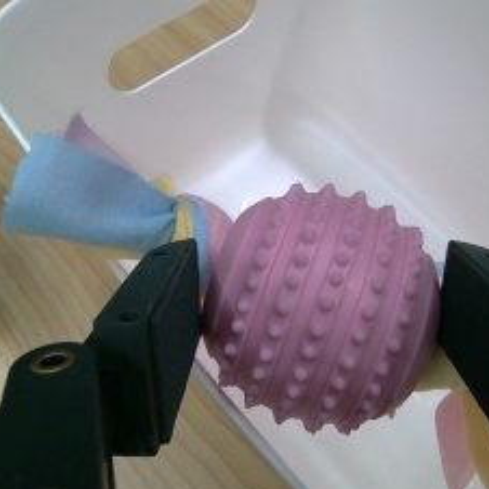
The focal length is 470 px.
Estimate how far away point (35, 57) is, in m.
0.165
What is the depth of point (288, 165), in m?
0.304
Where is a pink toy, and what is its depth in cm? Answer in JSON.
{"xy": [323, 301], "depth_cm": 8.9}
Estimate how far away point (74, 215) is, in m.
0.098
